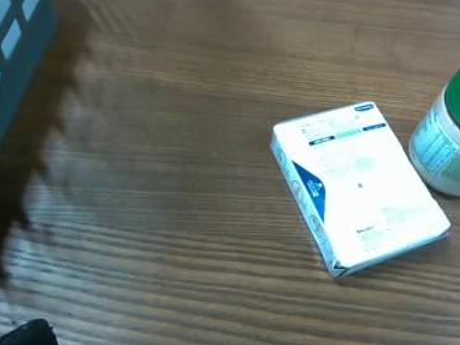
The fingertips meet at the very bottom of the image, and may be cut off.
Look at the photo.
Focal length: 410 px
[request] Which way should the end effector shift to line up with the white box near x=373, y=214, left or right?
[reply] Right, no doubt.
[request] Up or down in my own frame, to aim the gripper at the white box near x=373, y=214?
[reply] You'd move down.
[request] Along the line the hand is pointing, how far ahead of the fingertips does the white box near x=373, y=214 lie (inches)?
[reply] About 6.0 inches, forward only.
